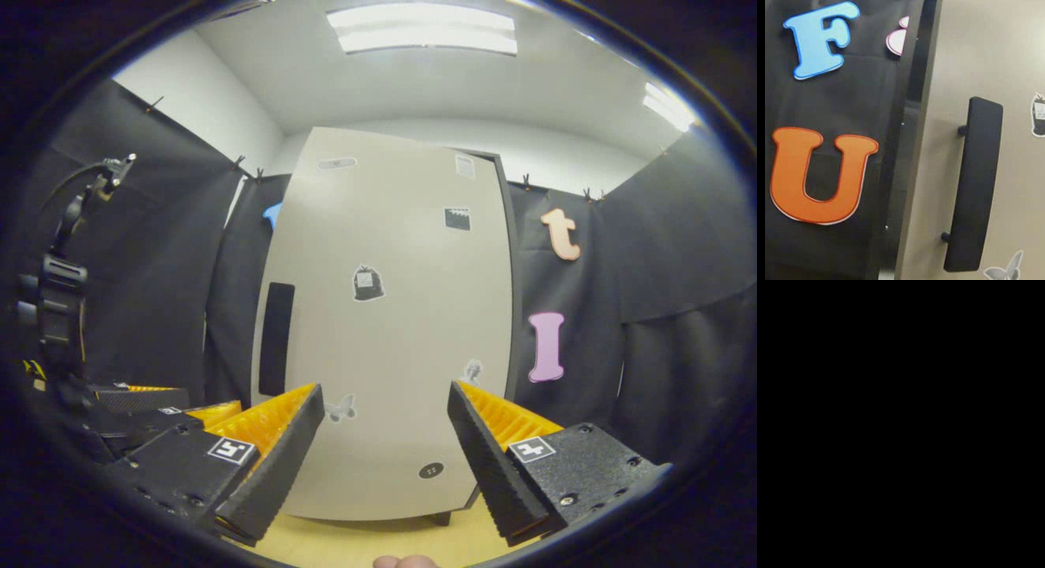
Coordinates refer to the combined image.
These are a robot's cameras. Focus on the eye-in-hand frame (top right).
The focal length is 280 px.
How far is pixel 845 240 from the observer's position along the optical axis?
26.99 inches

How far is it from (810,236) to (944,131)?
0.608 metres

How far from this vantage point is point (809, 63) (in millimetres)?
837

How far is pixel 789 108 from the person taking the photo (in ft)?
2.572

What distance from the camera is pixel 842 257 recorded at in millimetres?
674

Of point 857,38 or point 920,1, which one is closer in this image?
point 920,1

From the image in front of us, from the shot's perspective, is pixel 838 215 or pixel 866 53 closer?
pixel 838 215

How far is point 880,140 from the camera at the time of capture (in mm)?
774

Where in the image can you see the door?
(1027, 194)

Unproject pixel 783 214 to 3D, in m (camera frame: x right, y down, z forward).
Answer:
(-0.338, 0.223, 0.694)

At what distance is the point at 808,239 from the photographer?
2.238 feet

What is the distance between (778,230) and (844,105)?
0.450 m

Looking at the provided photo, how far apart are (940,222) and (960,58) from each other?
0.175 m

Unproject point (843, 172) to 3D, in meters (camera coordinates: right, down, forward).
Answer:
(-0.164, 0.096, 0.730)

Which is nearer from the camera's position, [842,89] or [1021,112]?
[1021,112]

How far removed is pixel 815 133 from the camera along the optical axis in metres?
0.758

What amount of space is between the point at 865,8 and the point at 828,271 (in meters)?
0.992

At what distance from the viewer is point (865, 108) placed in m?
0.800
